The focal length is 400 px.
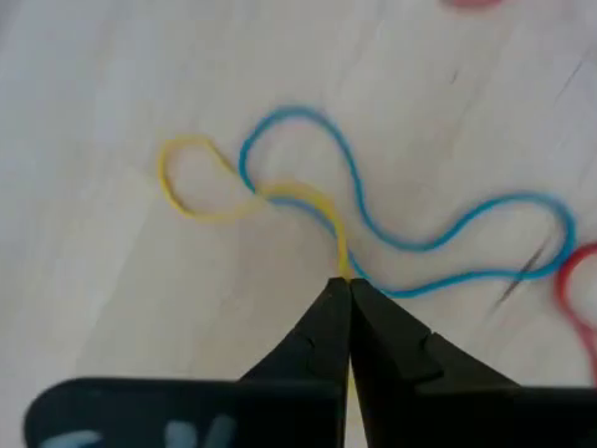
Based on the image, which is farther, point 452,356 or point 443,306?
point 443,306

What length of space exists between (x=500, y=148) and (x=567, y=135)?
2.5 cm

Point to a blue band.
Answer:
(419,245)

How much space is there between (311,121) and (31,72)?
0.405 feet

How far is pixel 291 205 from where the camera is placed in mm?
166

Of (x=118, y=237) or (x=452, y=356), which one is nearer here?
(x=452, y=356)

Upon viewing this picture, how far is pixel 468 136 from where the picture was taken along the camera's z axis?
157mm

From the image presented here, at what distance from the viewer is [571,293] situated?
6.18 inches

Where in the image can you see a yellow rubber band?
(223, 199)

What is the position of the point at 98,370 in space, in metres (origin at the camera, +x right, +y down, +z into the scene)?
(-0.090, 0.066, 0.179)

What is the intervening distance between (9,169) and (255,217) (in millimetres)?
113

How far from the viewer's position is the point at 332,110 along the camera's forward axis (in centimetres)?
16.2

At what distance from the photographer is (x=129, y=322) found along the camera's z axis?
17.6 centimetres

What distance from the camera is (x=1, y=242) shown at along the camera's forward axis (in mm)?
180

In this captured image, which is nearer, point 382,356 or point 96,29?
point 382,356

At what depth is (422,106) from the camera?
15.8 centimetres

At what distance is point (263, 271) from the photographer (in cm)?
16.9

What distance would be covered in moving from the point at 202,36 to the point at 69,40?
0.058 m

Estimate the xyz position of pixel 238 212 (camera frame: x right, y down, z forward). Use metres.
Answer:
(-0.025, -0.005, 0.168)
